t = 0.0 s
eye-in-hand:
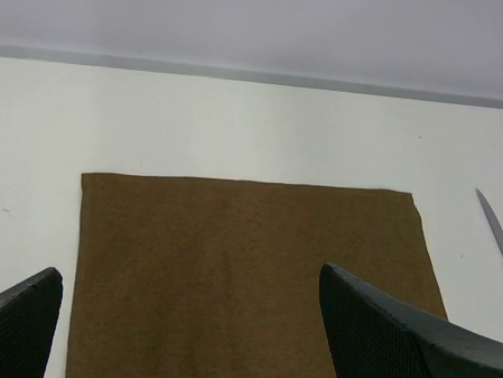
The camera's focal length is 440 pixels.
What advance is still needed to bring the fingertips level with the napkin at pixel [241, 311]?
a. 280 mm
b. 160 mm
b
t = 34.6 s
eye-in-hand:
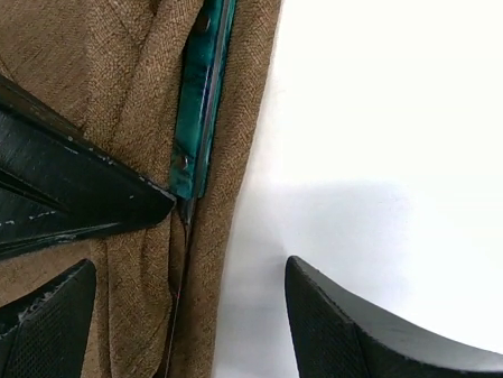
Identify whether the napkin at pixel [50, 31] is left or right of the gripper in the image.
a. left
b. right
a
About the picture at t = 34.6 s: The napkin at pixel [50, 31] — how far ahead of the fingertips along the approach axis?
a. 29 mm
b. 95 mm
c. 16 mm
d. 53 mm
b
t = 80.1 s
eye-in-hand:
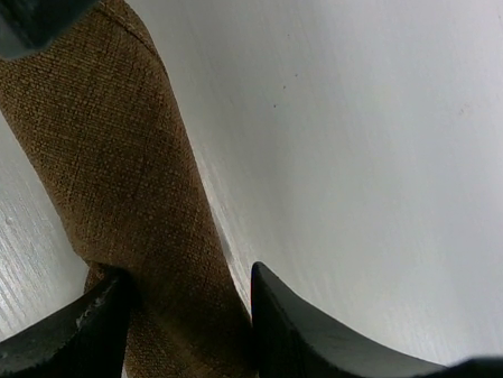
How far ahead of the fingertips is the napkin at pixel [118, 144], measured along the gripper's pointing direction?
13 mm.
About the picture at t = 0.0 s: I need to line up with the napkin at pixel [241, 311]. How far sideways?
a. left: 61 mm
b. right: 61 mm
b
